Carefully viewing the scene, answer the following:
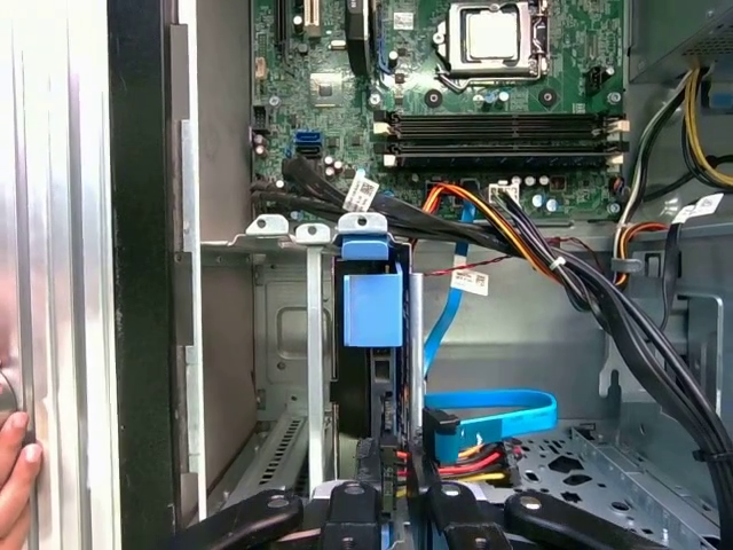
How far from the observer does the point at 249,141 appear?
0.961 feet

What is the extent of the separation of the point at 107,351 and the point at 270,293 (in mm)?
131

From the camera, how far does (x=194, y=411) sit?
0.155 metres

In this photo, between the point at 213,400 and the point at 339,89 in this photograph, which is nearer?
the point at 213,400

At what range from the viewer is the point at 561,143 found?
29.2 cm

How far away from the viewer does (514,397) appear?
0.660 ft

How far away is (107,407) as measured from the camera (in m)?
0.330

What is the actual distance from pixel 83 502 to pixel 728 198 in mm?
453

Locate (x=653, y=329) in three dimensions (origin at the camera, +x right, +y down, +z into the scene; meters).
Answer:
(0.140, 0.023, 0.218)

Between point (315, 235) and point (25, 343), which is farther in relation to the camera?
point (25, 343)

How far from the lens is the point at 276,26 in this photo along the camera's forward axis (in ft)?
0.966

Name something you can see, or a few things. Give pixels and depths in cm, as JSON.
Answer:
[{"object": "disk", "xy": [372, 305], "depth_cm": 16.3}]

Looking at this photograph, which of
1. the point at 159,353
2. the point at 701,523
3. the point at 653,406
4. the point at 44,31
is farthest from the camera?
the point at 44,31

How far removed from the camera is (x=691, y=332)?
11.79 inches

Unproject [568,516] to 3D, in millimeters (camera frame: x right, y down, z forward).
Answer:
(45, 51, 98)

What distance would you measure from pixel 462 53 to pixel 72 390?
0.361m

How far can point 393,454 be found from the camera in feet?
0.516

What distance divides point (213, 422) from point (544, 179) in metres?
0.240
